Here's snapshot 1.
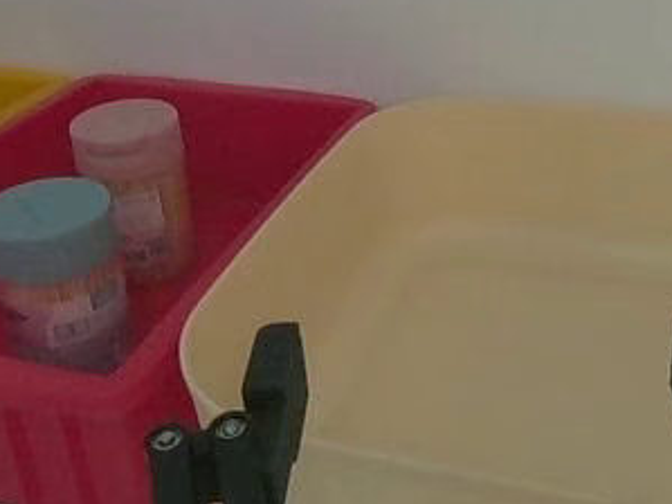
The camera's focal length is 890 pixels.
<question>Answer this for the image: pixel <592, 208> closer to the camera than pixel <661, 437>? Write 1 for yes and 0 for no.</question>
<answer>0</answer>
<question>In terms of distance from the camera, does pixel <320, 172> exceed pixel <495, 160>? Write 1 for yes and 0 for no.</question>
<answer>0</answer>
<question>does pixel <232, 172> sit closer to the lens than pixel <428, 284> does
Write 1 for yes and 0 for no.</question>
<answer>0</answer>
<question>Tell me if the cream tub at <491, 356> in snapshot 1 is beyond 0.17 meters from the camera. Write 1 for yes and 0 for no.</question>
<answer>1</answer>
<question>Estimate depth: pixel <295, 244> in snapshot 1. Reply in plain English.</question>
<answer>Approximately 0.366 meters.</answer>
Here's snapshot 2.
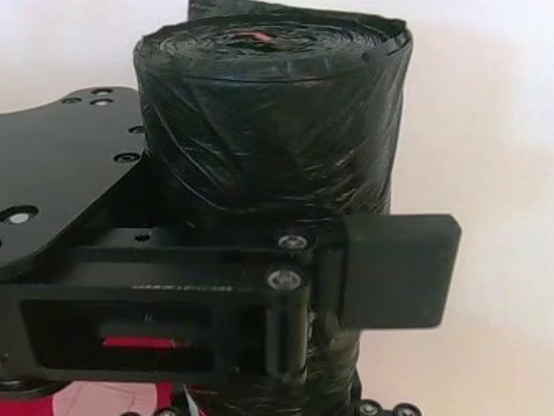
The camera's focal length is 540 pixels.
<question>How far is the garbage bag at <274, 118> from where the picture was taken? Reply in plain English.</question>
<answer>It's about 0.088 meters away.</answer>
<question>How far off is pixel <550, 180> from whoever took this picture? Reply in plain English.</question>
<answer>I'd estimate 0.204 meters.</answer>
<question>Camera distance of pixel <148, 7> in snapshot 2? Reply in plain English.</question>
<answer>I'd estimate 0.262 meters.</answer>
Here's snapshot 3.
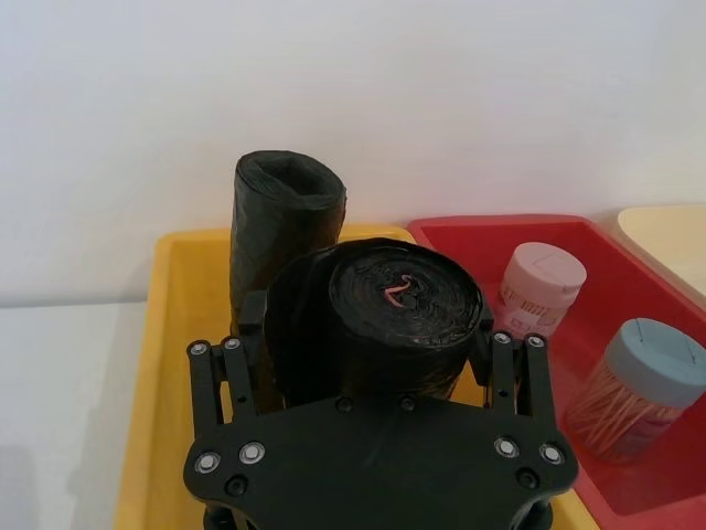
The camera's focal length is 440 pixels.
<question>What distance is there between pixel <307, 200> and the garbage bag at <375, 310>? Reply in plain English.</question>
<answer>It comes to 0.065 meters.</answer>
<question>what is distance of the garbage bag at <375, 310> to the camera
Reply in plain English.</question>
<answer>Around 0.142 meters.</answer>
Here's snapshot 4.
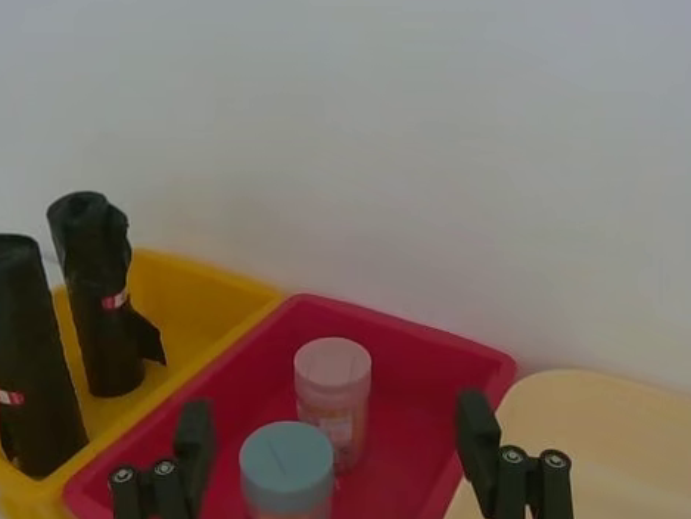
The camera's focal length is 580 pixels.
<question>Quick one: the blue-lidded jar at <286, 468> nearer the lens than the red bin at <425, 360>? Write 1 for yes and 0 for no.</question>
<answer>1</answer>
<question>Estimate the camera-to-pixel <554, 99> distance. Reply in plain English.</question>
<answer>Looks like 0.334 meters.</answer>
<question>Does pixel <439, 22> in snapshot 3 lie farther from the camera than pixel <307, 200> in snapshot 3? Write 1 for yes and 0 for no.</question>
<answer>1</answer>
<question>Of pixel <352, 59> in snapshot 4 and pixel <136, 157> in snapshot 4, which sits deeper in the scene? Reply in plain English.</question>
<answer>Pixel <136, 157> in snapshot 4 is deeper.</answer>
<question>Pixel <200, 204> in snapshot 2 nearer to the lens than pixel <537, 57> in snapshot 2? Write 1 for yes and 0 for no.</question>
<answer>1</answer>
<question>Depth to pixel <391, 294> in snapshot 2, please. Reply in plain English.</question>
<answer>Around 0.094 meters.</answer>
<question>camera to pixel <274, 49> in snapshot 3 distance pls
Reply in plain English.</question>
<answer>Somewhere near 0.268 meters.</answer>
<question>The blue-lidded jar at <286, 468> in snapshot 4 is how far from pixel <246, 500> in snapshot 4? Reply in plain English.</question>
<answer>Looks like 0.030 meters.</answer>
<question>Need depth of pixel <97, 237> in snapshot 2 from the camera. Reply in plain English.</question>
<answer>Estimated at 0.092 meters.</answer>
